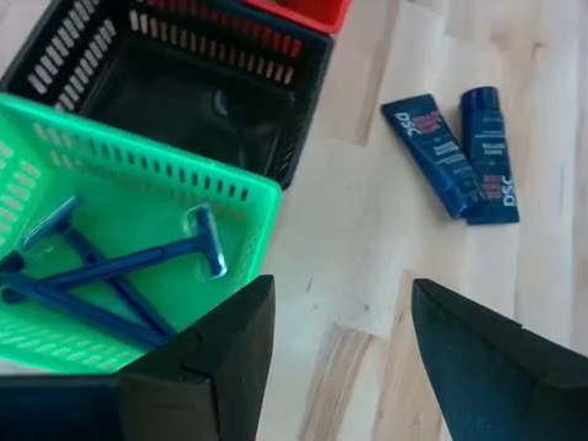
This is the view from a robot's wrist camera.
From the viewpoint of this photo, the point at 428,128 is 11.6 in away.
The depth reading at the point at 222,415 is 2.4 in.
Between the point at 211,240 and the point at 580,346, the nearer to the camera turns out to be the point at 211,240.
